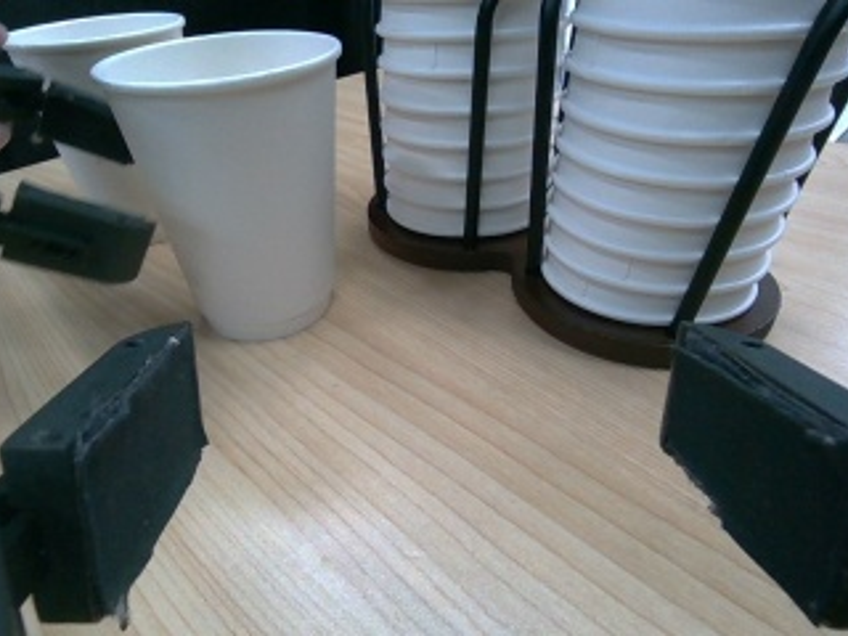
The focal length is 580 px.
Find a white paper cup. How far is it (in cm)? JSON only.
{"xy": [218, 99], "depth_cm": 18.2}
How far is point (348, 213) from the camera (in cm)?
34.5
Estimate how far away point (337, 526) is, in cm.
17.2
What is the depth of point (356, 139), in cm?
45.4
